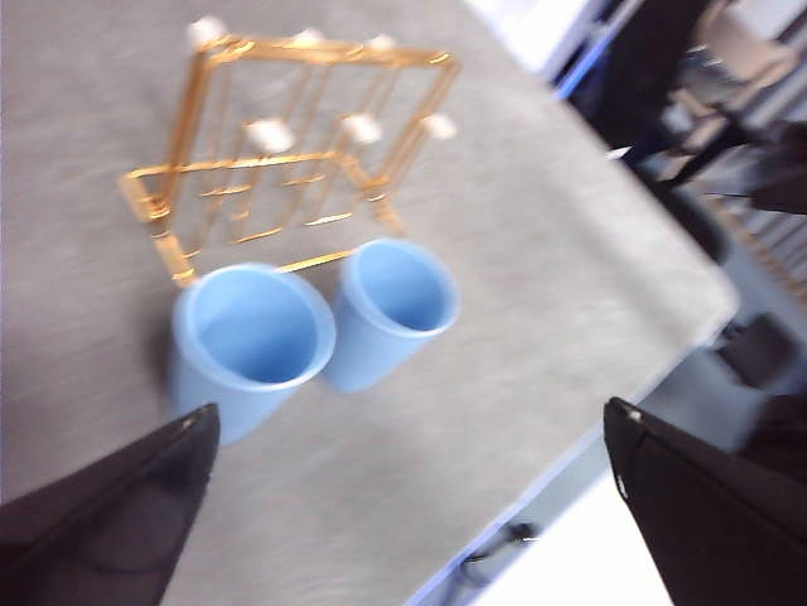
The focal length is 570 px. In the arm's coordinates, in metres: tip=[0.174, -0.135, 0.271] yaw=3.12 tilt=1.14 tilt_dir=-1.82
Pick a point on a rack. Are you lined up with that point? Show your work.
Rack: pixel (323, 51)
Going straight down, the gripper lands: below the image
Error right in the image: about -0.027 m
Error up in the image: about 0.327 m
Image right, in the arm's axes = (cos(yaw), sin(yaw)) = (cos(3.12), sin(3.12)) = (-1.000, 0.022)
Image up, in the arm's axes = (-sin(yaw), cos(yaw)) = (-0.022, -1.000)
Move = error right * image right + error up * image up = -0.027 * (-1.000, 0.022) + 0.327 * (-0.022, -1.000) = (0.020, -0.328) m
Target = tip + move = (0.174, -0.135) + (0.020, -0.328) = (0.194, -0.463) m
Length of the move = sqrt(0.020^2 + (-0.328)^2) = 0.329 m
Lined up (within 0.02 m)? 0.329 >= 0.02, so no
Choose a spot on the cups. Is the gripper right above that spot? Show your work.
Cups: pixel (252, 333)
Going straight down, the gripper lands: below the image
Error right in the image: about -0.018 m
Error up in the image: about 0.170 m
Image right, in the arm's axes = (cos(yaw), sin(yaw)) = (cos(3.12), sin(3.12)) = (-1.000, 0.022)
Image up, in the arm's axes = (-sin(yaw), cos(yaw)) = (-0.022, -1.000)
Move = error right * image right + error up * image up = -0.018 * (-1.000, 0.022) + 0.170 * (-0.022, -1.000) = (0.014, -0.170) m
Target = tip + move = (0.174, -0.135) + (0.014, -0.170) = (0.188, -0.305) m
Length of the move = sqrt(0.014^2 + (-0.170)^2) = 0.171 m
Lined up (within 0.02 m)? 0.171 >= 0.02, so no
